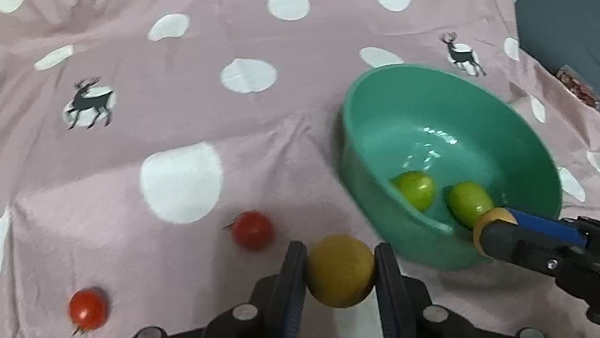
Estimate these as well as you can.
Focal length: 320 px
Please identify which of the green plastic bowl and the yellow-green fruit at pixel [341, 263] is nearest the camera.
=> the yellow-green fruit
what's the real distance the red tomato at pixel [251, 230] to the yellow-green fruit at pixel [341, 263]
[cm]
=> about 12.8 centimeters
How wide does the hand have to open to take the yellow-green fruit at pixel [341, 263] in cm?
=> about 2.2 centimeters
What does the red tomato at pixel [251, 230] measure across in cm?
=> about 3.0 centimeters
depth of the red tomato at pixel [251, 230]
[cm]
=> about 21.5 centimeters
